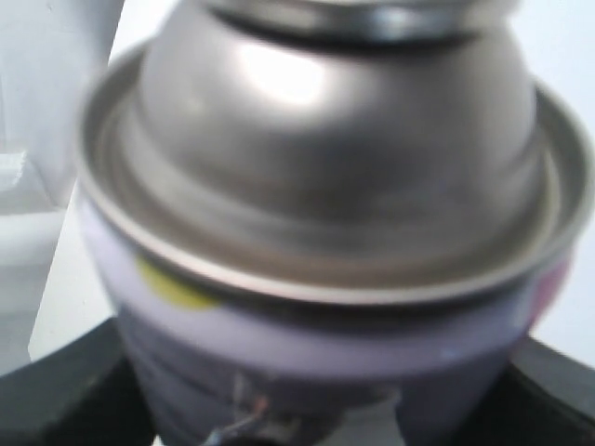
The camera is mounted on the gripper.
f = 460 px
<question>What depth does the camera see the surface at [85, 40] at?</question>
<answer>56.7 cm</answer>
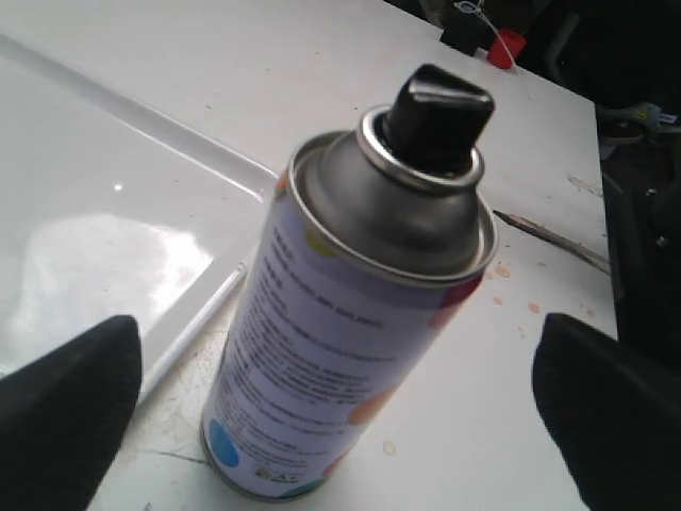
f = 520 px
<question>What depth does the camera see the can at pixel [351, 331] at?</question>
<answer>12.5 cm</answer>
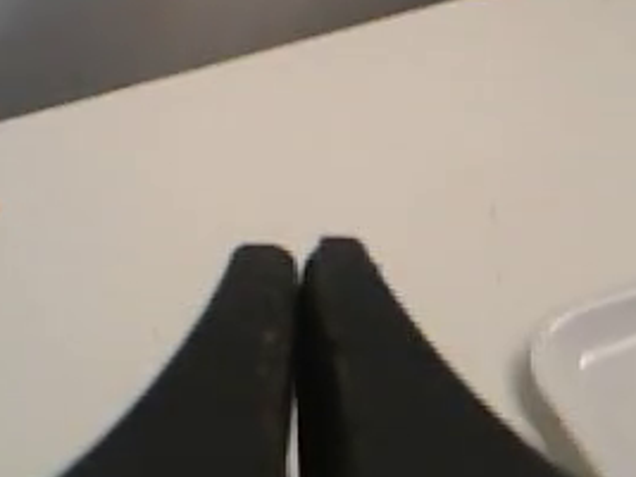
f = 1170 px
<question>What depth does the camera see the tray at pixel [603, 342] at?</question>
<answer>44.1 cm</answer>
